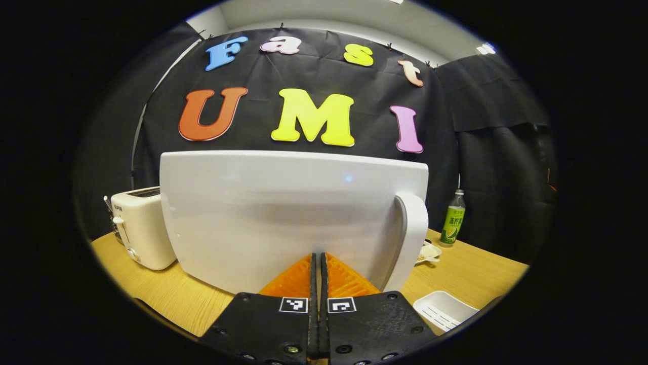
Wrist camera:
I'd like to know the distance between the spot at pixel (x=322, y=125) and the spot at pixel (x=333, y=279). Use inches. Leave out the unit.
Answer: 23.8
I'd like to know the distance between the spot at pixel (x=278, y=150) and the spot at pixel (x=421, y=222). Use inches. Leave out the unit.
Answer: 21.4
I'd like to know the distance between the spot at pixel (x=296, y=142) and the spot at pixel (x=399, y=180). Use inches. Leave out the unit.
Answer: 19.7
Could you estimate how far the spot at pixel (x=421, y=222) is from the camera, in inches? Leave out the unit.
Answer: 4.8
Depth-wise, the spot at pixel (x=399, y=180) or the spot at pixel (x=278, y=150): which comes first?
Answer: spot at pixel (x=399, y=180)
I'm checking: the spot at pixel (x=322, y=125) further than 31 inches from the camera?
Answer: Nope.
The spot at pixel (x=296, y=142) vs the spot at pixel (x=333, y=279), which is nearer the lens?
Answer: spot at pixel (x=333, y=279)
